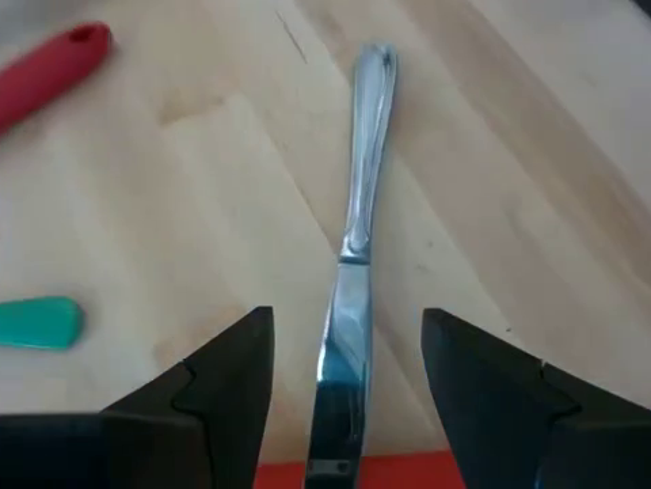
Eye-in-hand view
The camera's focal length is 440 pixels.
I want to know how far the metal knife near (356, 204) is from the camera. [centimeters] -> 19.1
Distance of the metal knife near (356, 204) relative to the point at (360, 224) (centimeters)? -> 1.0
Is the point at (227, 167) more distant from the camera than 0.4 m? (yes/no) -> no
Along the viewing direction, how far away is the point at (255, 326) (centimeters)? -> 9.2
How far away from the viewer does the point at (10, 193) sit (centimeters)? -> 19.9
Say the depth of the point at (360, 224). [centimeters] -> 18.8
